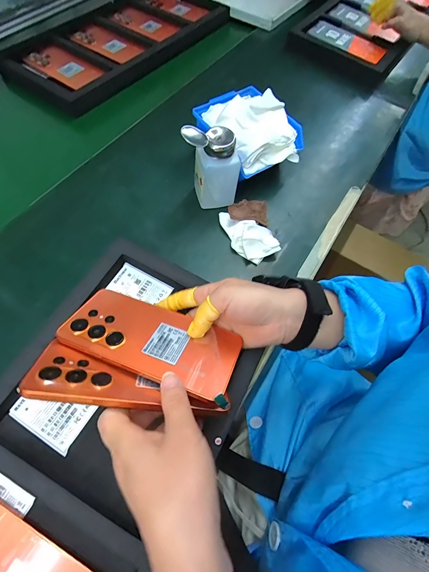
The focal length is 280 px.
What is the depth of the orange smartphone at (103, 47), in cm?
59.8
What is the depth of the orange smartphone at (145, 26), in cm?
64.8
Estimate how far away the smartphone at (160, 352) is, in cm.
27.5
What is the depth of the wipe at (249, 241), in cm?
39.6
